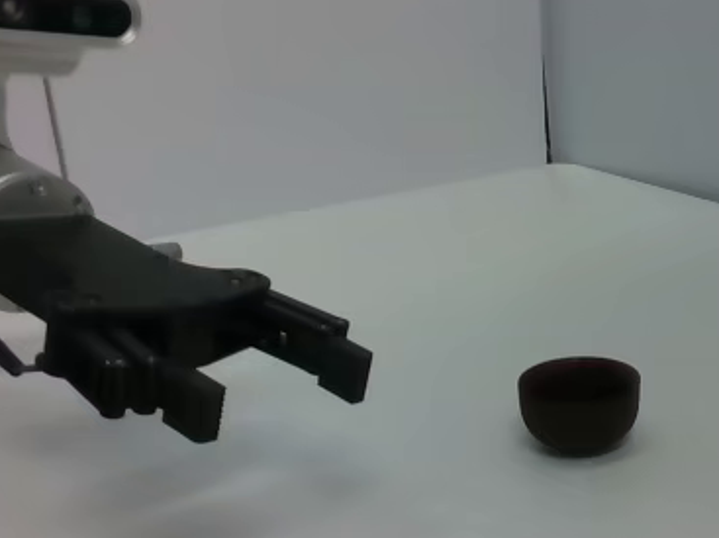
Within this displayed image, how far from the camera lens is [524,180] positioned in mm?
960

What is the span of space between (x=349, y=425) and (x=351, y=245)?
30.3cm

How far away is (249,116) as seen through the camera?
893 millimetres

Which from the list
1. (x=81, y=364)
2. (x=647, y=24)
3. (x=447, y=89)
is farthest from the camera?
(x=447, y=89)

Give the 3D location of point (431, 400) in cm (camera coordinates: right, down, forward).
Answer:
(3.3, 6.1, 54.7)

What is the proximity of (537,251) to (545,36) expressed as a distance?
281 mm

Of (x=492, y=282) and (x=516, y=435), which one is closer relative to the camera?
(x=516, y=435)

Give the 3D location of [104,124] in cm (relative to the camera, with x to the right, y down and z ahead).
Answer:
(-17.5, -10.0, 85.2)

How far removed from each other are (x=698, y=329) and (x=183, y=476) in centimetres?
27.1

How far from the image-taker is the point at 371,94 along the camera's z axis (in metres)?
0.927

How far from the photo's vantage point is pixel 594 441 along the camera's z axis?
46.5cm

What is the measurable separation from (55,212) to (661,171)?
0.529 m

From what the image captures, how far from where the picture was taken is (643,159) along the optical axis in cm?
90.0

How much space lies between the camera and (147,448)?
0.528 m

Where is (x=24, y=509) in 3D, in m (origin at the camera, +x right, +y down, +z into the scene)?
(-0.131, 0.096, 0.486)

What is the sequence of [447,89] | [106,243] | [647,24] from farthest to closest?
[447,89]
[647,24]
[106,243]

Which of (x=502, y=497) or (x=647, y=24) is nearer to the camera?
(x=502, y=497)

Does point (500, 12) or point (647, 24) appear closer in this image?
point (647, 24)

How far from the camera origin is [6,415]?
584 millimetres

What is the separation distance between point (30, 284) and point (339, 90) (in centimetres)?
50.2

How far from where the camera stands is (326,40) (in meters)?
0.900

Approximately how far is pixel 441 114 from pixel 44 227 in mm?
530

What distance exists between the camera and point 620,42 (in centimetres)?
89.1
